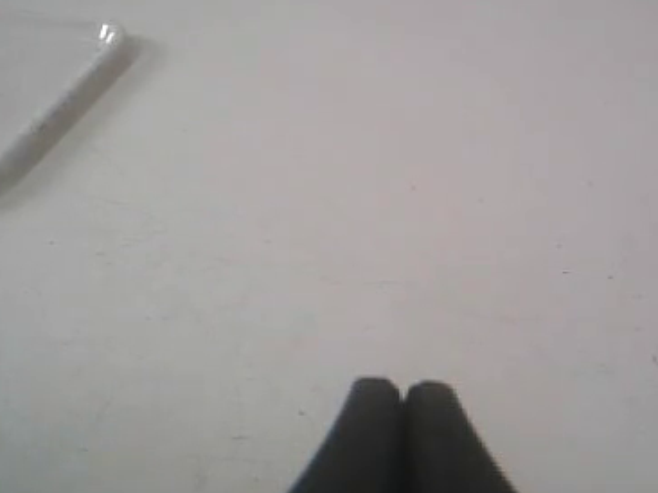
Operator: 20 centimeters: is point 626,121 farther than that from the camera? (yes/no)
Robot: yes
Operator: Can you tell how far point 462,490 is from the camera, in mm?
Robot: Somewhere near 88 millimeters.
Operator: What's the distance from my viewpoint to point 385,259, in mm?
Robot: Around 390 millimeters.
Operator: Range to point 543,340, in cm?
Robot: It's about 34.5 centimeters away.
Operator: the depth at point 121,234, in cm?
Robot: 41.4 centimeters from the camera.
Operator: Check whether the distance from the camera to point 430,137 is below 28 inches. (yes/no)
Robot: yes
